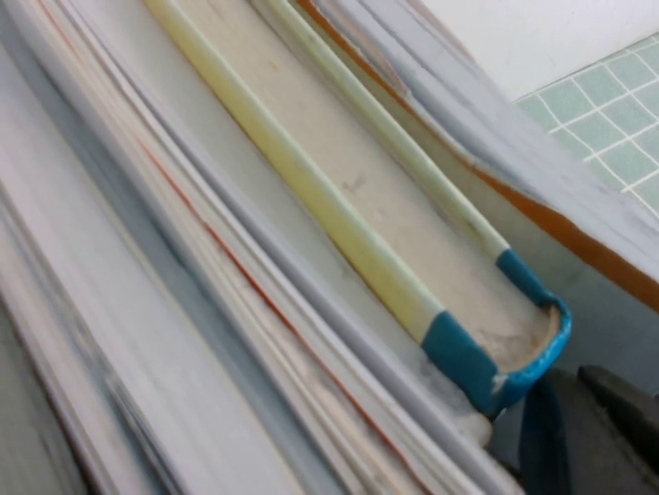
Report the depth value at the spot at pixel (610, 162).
62.1 cm
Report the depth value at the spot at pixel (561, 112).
65.8 cm
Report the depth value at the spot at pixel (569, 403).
9.7 cm
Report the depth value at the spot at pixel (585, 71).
71.4 cm
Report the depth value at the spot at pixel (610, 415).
9.5 cm
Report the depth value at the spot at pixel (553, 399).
10.0 cm
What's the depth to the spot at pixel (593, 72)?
71.6 cm
